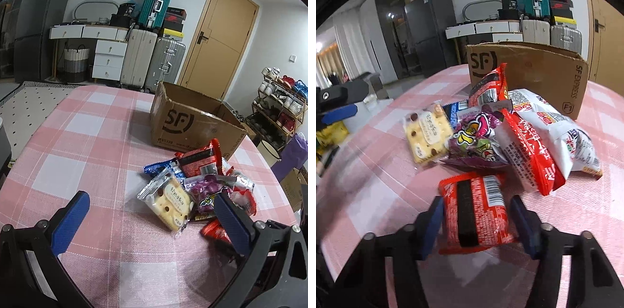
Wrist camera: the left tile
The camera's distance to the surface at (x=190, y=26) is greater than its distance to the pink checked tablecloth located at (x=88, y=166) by one hundred fifty-seven centimetres.
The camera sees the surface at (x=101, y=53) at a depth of one hundred fifty-six centimetres.
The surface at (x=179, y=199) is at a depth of twenty-four centimetres.
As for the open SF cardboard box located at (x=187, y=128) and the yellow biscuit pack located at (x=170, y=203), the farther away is the open SF cardboard box.
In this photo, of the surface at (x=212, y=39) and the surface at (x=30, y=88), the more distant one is the surface at (x=212, y=39).
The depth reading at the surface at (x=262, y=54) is one hundred eighty-one centimetres.
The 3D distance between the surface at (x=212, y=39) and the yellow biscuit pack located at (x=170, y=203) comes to three hundred four centimetres.
